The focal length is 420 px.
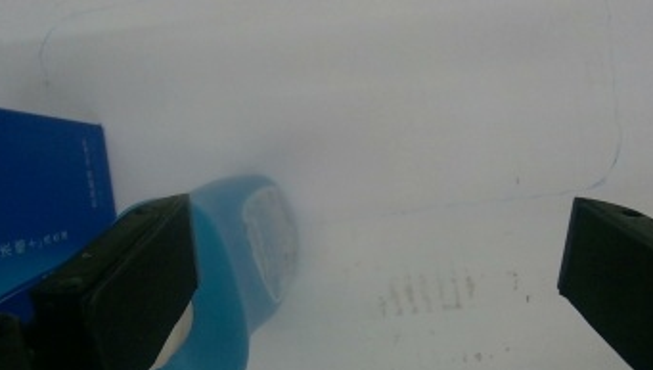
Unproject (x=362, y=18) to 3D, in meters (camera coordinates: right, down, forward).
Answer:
(0.026, -0.119, 0.294)

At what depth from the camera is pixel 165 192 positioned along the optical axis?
0.305 meters

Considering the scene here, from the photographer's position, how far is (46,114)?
1.004ft

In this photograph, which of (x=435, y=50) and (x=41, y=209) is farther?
(x=435, y=50)

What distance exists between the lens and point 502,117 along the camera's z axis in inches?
11.53

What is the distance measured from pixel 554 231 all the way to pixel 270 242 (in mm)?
207

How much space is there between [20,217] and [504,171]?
293mm

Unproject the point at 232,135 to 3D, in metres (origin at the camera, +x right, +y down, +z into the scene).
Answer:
(-0.068, -0.036, 0.300)

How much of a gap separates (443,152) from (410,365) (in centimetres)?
16.0

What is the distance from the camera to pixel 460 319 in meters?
0.306

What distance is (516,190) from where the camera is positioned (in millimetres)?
297

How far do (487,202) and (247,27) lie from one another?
0.213 metres

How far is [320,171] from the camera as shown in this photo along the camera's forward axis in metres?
0.299

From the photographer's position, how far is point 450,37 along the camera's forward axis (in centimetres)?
29.2

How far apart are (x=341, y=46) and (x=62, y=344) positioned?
268 mm

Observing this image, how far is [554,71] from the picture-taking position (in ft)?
0.955

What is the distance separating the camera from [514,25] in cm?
29.0

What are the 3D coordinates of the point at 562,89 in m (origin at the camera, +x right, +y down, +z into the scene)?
(0.168, -0.069, 0.292)

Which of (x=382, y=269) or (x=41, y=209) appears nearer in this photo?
(x=41, y=209)

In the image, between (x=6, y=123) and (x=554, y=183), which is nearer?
(x=6, y=123)

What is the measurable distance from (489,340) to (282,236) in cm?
17.3
